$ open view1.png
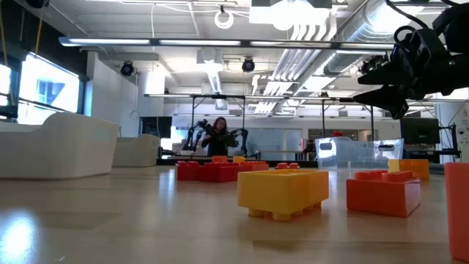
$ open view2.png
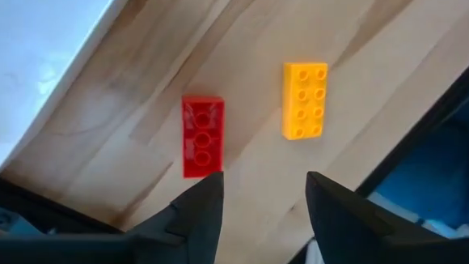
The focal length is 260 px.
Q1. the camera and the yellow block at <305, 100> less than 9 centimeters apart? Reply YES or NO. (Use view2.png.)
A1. NO

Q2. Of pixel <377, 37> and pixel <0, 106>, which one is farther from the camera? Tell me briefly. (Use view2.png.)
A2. Of the pair pixel <0, 106> and pixel <377, 37>, the one farther out is pixel <377, 37>.

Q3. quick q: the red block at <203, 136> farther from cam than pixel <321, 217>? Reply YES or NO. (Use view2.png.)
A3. YES

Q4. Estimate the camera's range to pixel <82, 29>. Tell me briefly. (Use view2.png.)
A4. Pixel <82, 29> is at a depth of 18.8 centimeters.

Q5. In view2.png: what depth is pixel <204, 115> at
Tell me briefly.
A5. From the lens, pixel <204, 115> is about 21.1 centimeters away.

